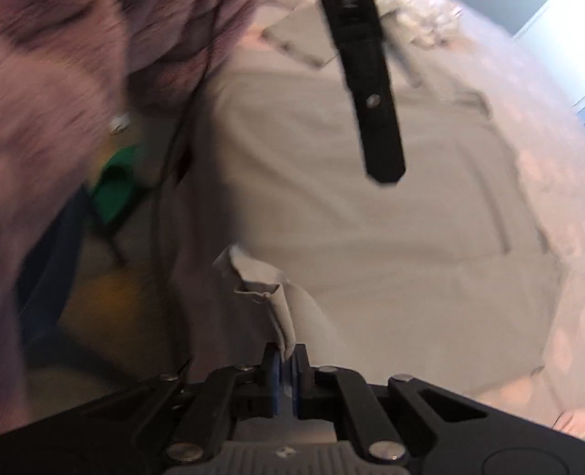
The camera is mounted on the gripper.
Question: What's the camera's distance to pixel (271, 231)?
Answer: 28.9 centimeters

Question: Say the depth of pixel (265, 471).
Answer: 4.9 centimeters

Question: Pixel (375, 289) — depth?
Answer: 29.4 centimeters

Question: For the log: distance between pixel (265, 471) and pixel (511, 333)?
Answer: 39.1 centimeters

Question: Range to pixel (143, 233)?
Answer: 82.1 centimeters

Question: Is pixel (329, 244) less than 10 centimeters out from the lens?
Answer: no

